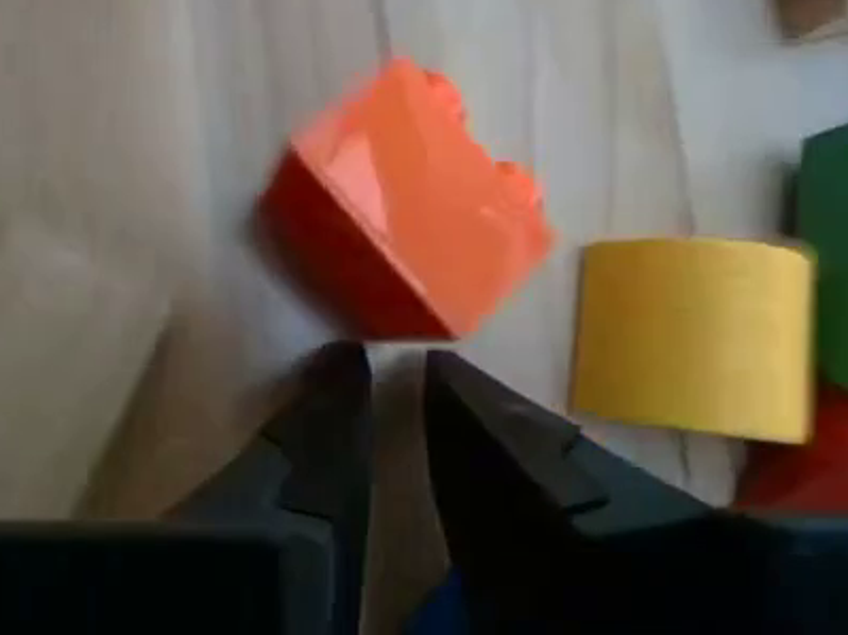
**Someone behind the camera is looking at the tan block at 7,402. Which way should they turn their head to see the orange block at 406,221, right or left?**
Right

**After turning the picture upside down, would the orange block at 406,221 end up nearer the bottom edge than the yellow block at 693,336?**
Yes

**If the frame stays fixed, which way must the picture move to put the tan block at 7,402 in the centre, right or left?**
Right

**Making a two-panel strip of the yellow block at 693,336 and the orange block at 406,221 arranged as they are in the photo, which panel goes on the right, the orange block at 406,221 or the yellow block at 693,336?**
The yellow block

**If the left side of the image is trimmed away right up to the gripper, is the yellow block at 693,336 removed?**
No

